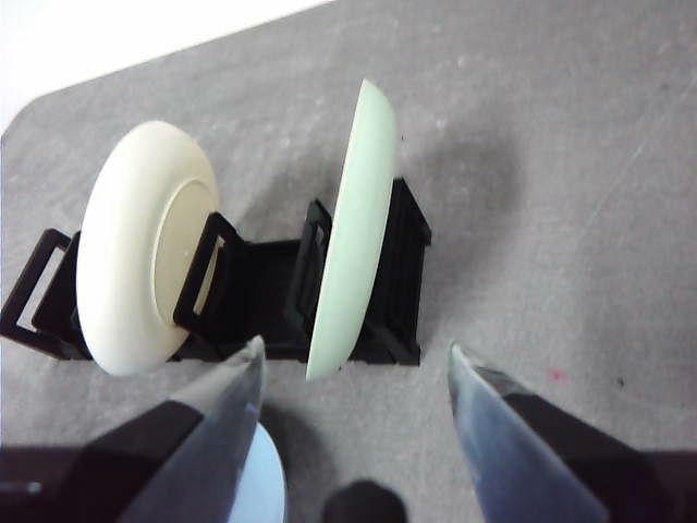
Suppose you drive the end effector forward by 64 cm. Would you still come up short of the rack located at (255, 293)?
No
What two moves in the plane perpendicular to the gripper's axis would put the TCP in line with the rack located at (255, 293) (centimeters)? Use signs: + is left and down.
(9, 12)
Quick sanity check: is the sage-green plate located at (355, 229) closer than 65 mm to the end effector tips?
No
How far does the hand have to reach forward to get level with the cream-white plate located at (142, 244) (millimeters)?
184
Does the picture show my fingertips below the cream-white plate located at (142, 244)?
Yes
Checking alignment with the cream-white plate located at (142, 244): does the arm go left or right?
left
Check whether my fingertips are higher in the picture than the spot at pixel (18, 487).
Yes
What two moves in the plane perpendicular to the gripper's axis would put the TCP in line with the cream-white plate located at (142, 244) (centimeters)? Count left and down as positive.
(14, 3)
